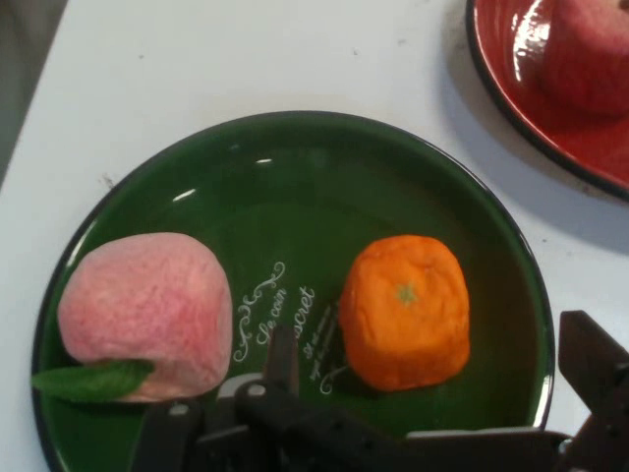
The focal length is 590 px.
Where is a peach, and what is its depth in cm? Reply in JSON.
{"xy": [147, 313], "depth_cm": 23.2}
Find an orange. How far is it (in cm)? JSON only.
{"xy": [405, 311], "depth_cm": 24.0}
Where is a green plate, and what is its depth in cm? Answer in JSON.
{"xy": [295, 167], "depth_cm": 31.3}
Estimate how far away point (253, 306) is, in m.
0.290
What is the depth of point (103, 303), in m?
0.231
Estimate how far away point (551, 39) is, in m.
0.307
